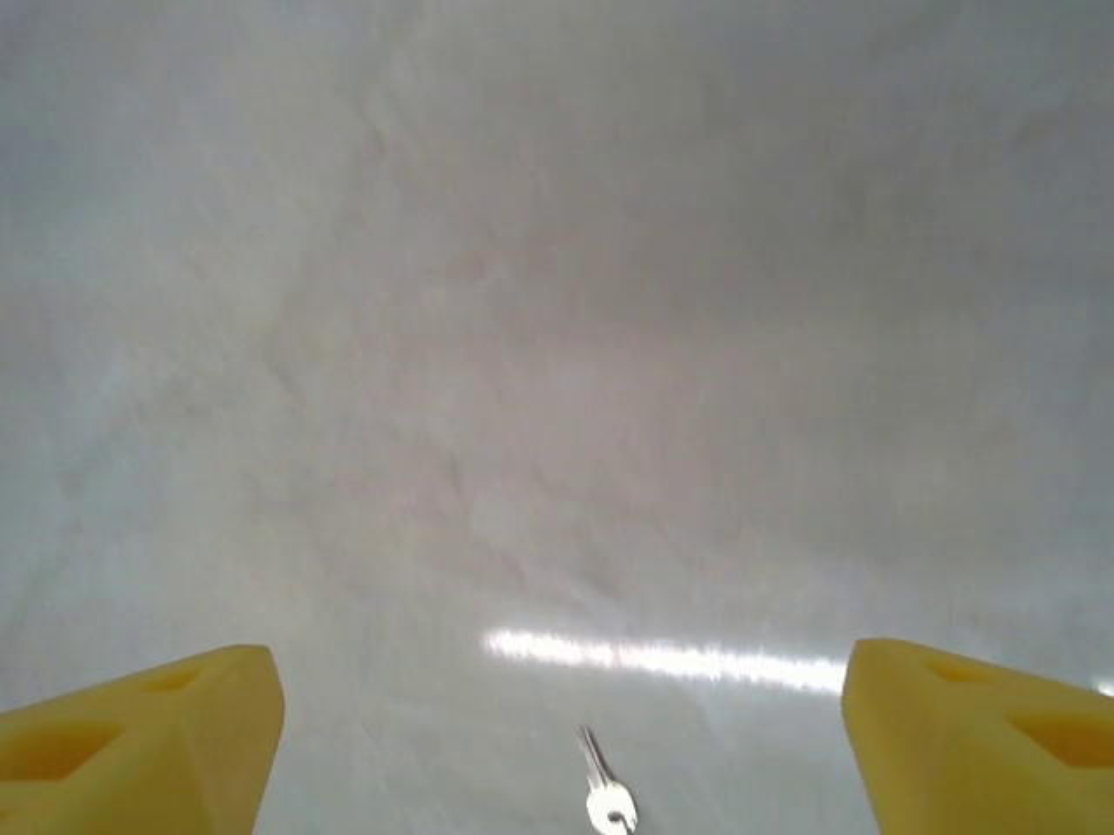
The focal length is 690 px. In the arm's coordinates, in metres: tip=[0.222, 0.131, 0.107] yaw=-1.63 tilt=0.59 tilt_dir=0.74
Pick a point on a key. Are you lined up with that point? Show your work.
Key: at (610, 792)
Going straight down, the gripper lands at: (718, 529)
Offset right in the image ≈ -0.032 m
Offset up in the image ≈ -0.083 m
Image right, in the arm's axes = (cos(yaw), sin(yaw)) = (cos(-1.63), sin(-1.63)) = (-0.059, -0.998)
Image up, in the arm's axes = (-sin(yaw), cos(yaw)) = (0.998, -0.059)
Move = offset right × image right + offset up × image up = -0.032 × (-0.059, -0.998) + (-0.083) × (0.998, -0.059) = (-0.081, 0.037) m
New position = tip + move = (0.222, 0.131) + (-0.081, 0.037) = (0.141, 0.168) m
Distance to move = √((-0.081)² + 0.037²) = 0.089 m
Lined up (within 0.02 m)? 0.089 ≥ 0.02, so no
